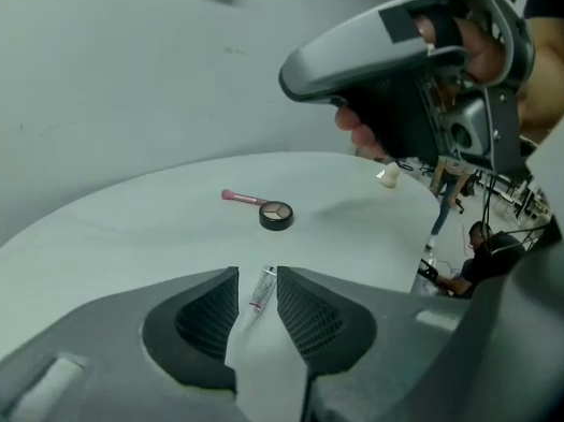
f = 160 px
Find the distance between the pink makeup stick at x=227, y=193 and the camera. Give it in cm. The camera is 29 centimeters from the pink makeup stick at x=227, y=193.
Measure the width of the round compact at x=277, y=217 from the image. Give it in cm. Roughly 4 centimeters.
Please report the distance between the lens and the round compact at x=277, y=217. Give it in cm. Estimated at 21 centimeters.
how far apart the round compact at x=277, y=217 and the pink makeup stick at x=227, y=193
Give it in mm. 117 millimeters or so.
